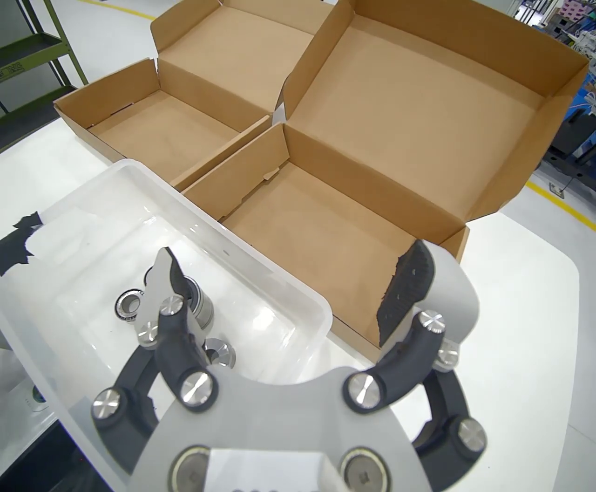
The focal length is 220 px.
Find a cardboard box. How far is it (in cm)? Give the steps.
Pixel: (419, 123)
Endpoints: (298, 62), (484, 215)
Apparent size = sqrt((484 - 298)^2 + (215 - 62)^2) = 241 px
True size ≈ 31.7 cm
Depth = focal length * true size / apparent size = 220 * 31.7 / 241 = 28.9 cm
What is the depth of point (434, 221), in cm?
30.9
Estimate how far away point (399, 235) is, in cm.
34.9
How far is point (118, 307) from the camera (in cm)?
25.3
